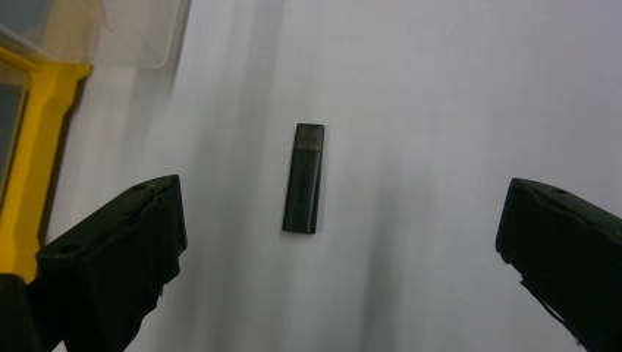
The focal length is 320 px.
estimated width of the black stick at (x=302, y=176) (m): 0.017
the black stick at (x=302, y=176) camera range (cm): 17.4
